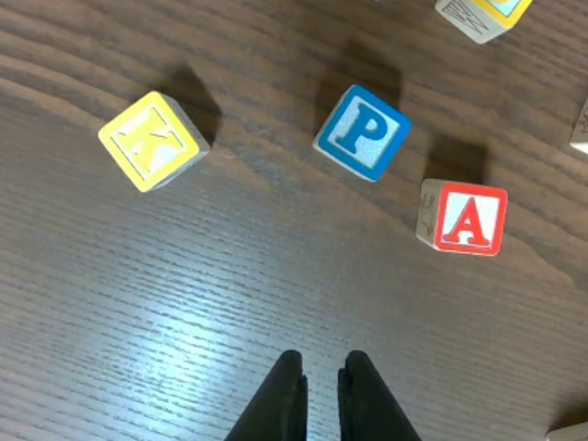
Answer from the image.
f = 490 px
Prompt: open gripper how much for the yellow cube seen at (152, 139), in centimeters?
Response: 3.3

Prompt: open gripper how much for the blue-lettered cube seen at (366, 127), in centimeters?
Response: 3.1

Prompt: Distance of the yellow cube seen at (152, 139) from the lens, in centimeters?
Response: 19.3

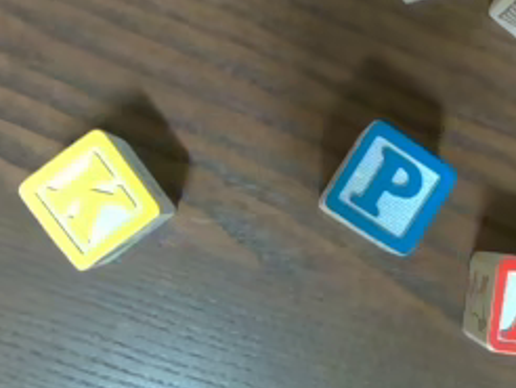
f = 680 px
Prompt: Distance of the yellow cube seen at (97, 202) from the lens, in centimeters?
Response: 19.4

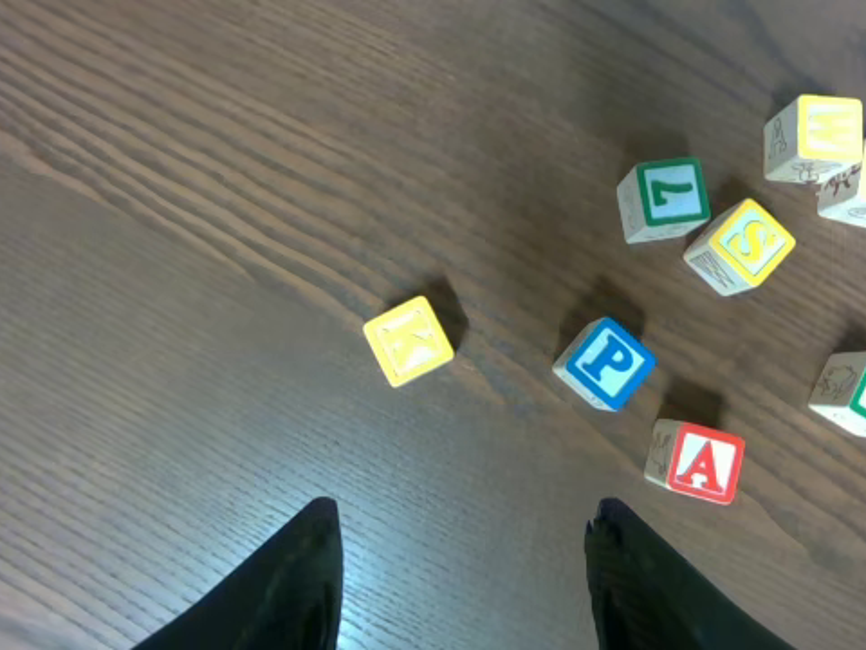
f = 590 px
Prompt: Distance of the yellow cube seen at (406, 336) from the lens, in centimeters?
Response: 25.0

